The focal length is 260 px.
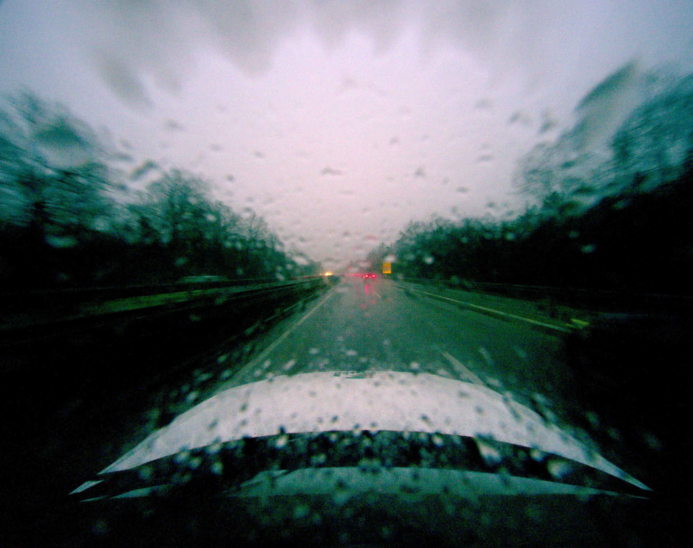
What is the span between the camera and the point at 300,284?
64.2 feet

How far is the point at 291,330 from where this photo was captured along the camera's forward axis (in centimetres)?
713

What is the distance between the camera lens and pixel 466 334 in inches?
249

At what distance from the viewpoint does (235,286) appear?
29.1 feet

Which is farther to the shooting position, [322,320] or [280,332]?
[322,320]

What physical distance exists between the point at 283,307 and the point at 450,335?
23.3 ft

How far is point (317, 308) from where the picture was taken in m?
11.5

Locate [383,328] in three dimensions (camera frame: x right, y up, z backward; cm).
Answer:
(89, -154, -716)

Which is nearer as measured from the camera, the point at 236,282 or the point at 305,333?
the point at 305,333

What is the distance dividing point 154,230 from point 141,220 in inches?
85.5

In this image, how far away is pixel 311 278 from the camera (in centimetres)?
2497

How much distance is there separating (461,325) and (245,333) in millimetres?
5763

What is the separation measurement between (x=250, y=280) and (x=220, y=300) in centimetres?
220

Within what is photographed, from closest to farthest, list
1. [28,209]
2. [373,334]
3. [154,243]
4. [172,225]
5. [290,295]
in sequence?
[373,334]
[290,295]
[28,209]
[154,243]
[172,225]

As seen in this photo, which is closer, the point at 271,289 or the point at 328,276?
the point at 271,289

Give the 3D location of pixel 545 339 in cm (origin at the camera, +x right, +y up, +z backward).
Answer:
(434, -148, -580)

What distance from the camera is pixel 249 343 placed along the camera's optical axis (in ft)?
19.3

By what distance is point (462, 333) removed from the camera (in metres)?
6.48

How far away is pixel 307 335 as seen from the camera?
6.52m

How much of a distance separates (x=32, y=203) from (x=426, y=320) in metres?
42.0

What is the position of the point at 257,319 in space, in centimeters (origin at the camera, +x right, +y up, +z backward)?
(-293, -145, -808)

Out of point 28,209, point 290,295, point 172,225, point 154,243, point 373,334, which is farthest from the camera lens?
point 172,225

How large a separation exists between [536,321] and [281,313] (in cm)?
852
